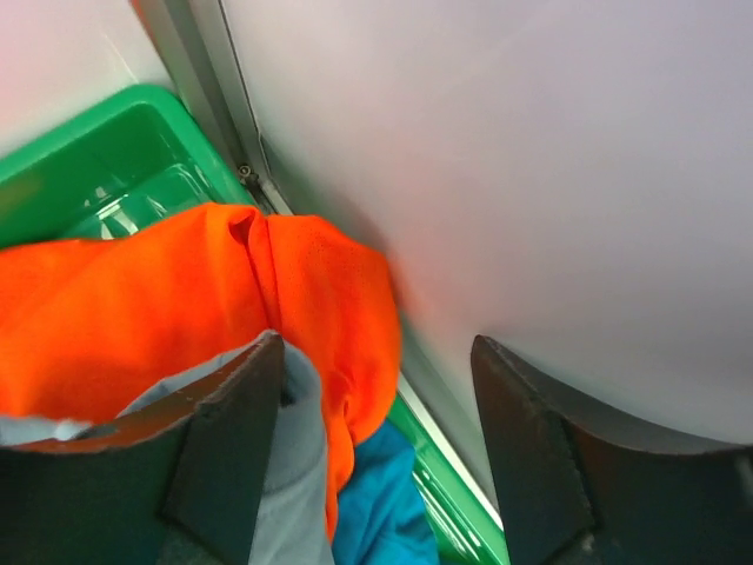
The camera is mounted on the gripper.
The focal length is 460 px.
The TCP must translate sideways to align with the orange cloth at <102, 318>, by 0.119 m to the left.
Depth-wise, along the approach, the green tray at <132, 161> lies in front of the fingers by 0.136 m.
In this image, the green tray at <132, 161> sits on the gripper's left.
Projected onto the approach axis, the distance from the fingertips to the orange cloth at <102, 318> comes to 0.037 m.
